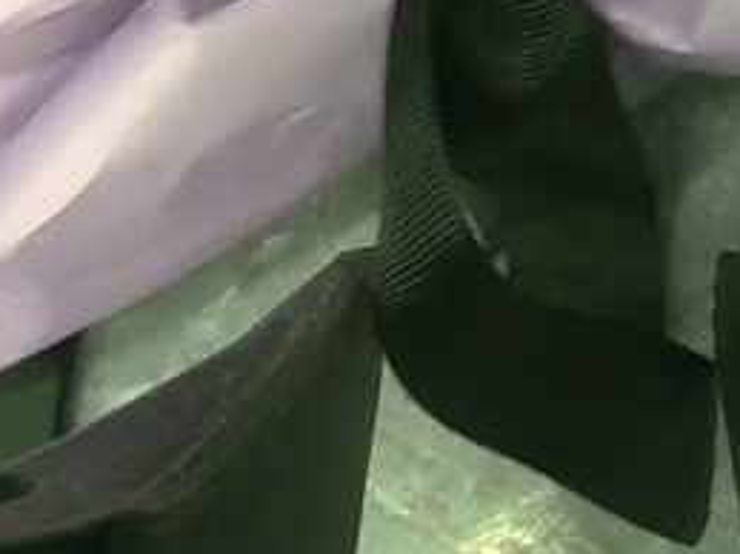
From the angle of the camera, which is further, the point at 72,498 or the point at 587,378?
the point at 587,378

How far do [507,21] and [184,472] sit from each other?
0.063m

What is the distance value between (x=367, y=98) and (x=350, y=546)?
5.4 cm

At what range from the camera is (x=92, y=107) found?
141mm

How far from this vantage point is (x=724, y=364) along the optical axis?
0.137 m

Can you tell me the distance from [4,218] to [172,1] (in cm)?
3.5

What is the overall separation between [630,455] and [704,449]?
0.017 m

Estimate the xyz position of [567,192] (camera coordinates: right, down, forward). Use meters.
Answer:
(0.024, -0.010, 0.135)

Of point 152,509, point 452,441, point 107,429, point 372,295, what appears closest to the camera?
point 152,509

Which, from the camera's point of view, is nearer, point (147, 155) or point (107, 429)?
point (107, 429)

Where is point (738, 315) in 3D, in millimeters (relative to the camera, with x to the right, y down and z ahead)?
(42, 5, 125)

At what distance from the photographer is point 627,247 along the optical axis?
144mm

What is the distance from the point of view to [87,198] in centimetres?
14.4

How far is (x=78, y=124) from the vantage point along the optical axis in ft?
0.465

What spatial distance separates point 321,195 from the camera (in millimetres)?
189

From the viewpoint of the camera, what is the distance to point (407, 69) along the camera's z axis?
0.121 meters

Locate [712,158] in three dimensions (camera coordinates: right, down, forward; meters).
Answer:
(0.054, -0.018, 0.171)

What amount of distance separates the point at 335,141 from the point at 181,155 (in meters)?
0.019

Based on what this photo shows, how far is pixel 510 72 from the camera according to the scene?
0.406ft

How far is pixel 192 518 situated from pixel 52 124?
7.9 cm

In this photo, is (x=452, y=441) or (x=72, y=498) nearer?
(x=72, y=498)

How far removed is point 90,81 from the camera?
0.140m

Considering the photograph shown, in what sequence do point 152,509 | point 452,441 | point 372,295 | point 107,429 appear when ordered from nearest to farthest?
1. point 152,509
2. point 107,429
3. point 372,295
4. point 452,441
